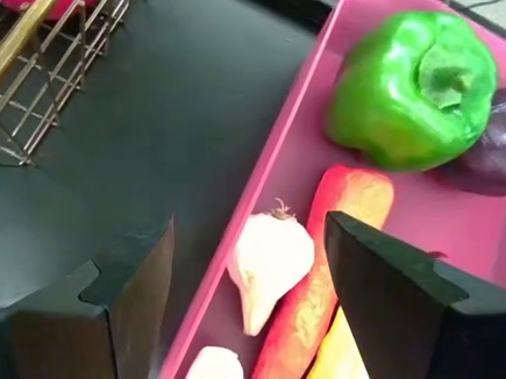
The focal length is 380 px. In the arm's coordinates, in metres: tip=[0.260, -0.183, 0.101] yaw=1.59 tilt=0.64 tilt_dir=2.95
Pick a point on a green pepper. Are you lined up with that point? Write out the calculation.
Green pepper: pixel (408, 111)
Spot straight below the gripper: (228, 244)
Offset right in the picture ~ 0.083 m
Offset up in the picture ~ 0.061 m
Picture right, in the arm's axes = (cos(yaw), sin(yaw)) = (cos(1.59), sin(1.59)) = (-0.019, 1.000)
Picture up, in the arm's axes = (-sin(yaw), cos(yaw)) = (-1.000, -0.019)
Move = offset right * picture right + offset up * picture up = 0.083 * (-0.019, 1.000) + 0.061 * (-1.000, -0.019) = (-0.063, 0.082) m
New position = tip + move = (0.260, -0.183) + (-0.063, 0.082) = (0.197, -0.101) m
Length of the move = sqrt((-0.063)**2 + 0.082**2) = 0.103 m
Lined up (within 0.02 m)? 0.103 >= 0.02, so no
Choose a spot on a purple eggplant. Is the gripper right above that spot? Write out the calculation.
Purple eggplant: pixel (499, 169)
Spot straight below the gripper: (228, 244)
Offset right in the picture ~ 0.150 m
Offset up in the picture ~ 0.041 m
Picture right, in the arm's axes = (cos(yaw), sin(yaw)) = (cos(1.59), sin(1.59)) = (-0.019, 1.000)
Picture up, in the arm's axes = (-sin(yaw), cos(yaw)) = (-1.000, -0.019)
Move = offset right * picture right + offset up * picture up = 0.150 * (-0.019, 1.000) + 0.041 * (-1.000, -0.019) = (-0.044, 0.149) m
New position = tip + move = (0.260, -0.183) + (-0.044, 0.149) = (0.216, -0.034) m
Length of the move = sqrt((-0.044)**2 + 0.149**2) = 0.155 m
Lined up (within 0.02 m)? 0.155 >= 0.02, so no
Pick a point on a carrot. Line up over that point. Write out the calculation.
Carrot: pixel (355, 188)
Spot straight below the gripper: (228, 244)
Offset right in the picture ~ 0.071 m
Offset up in the picture ~ 0.031 m
Picture right, in the arm's axes = (cos(yaw), sin(yaw)) = (cos(1.59), sin(1.59)) = (-0.019, 1.000)
Picture up, in the arm's axes = (-sin(yaw), cos(yaw)) = (-1.000, -0.019)
Move = offset right * picture right + offset up * picture up = 0.071 * (-0.019, 1.000) + 0.031 * (-1.000, -0.019) = (-0.032, 0.070) m
New position = tip + move = (0.260, -0.183) + (-0.032, 0.070) = (0.228, -0.113) m
Length of the move = sqrt((-0.032)**2 + 0.070**2) = 0.077 m
Lined up to begin with (within 0.02 m)? 0.077 >= 0.02, so no
